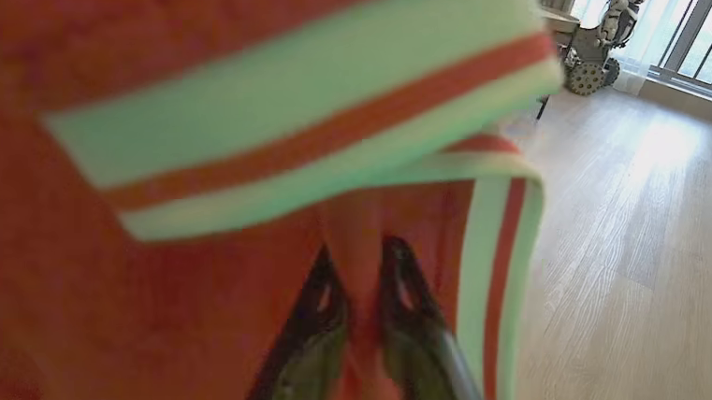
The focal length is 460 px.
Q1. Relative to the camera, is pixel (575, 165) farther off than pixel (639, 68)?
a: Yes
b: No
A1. b

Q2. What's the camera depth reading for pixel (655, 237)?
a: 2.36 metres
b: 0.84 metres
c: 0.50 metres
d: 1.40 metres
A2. d

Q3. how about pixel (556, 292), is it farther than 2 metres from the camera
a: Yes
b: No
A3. b

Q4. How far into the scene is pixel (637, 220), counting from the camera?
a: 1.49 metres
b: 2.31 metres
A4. a

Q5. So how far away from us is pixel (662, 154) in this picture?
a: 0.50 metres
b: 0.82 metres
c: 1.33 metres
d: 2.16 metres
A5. d

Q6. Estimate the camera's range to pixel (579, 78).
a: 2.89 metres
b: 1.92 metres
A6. a

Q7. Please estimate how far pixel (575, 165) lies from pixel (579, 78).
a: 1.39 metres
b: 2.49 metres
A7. a

